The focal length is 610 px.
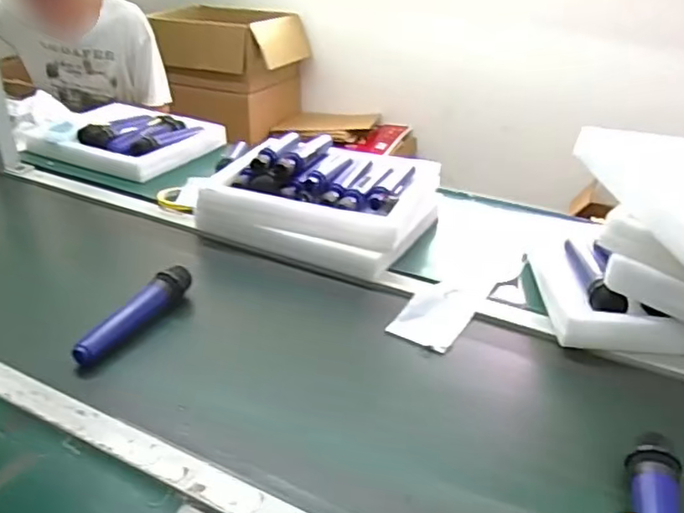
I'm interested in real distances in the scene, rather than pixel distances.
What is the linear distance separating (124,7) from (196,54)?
2.553 ft

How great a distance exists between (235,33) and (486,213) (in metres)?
1.669

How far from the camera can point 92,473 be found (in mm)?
613

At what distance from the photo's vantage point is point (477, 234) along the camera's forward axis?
1.136 metres

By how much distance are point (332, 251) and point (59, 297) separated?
56.1 cm

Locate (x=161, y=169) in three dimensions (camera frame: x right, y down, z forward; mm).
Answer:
(-380, -183, 1285)

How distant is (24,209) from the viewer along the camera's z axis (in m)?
1.326

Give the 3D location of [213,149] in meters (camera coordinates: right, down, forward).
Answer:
(-0.296, -0.246, 1.404)

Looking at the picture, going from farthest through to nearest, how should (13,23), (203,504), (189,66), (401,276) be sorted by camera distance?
1. (189,66)
2. (13,23)
3. (401,276)
4. (203,504)

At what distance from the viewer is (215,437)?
663 millimetres

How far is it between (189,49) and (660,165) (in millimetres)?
1958

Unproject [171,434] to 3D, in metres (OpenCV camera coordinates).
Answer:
(-0.185, 0.193, 0.661)

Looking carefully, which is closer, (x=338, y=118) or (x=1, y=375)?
(x=1, y=375)

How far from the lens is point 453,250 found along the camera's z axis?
1.137 m

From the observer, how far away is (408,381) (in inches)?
29.90

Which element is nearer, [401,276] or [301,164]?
[401,276]

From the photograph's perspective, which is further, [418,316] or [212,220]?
[212,220]

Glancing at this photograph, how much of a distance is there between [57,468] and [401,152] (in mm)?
2183

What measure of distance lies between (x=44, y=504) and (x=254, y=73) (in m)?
2.184

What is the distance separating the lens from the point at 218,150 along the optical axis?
140.7cm

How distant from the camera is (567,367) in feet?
2.647

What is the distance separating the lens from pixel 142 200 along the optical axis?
3.737ft

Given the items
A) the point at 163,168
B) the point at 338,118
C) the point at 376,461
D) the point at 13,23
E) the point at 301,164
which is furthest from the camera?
the point at 338,118
